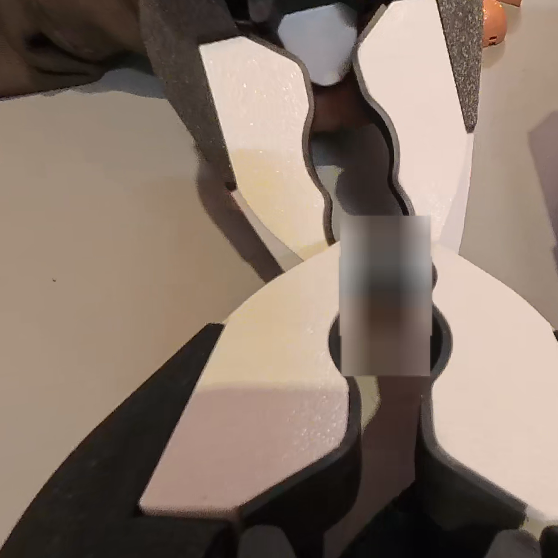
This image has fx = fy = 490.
- From the camera, how far is the spot at column 381, row 152?
- Approximately 22.2 centimeters.
- whats closer to the camera the spot at column 61, row 170 or the spot at column 471, row 384
- The spot at column 471, row 384.
- Need the closer of the spot at column 534, row 437 and the spot at column 130, row 187 to the camera.
- The spot at column 534, row 437.
- Quick one: depth of the spot at column 237, row 125?
- Approximately 14.6 centimeters.
- Distance, the spot at column 237, row 125 to the spot at column 381, row 152?
- Approximately 9.8 centimeters.
- I want to know how far the spot at column 235, row 213 is from the camera.
- Approximately 21.6 centimeters.
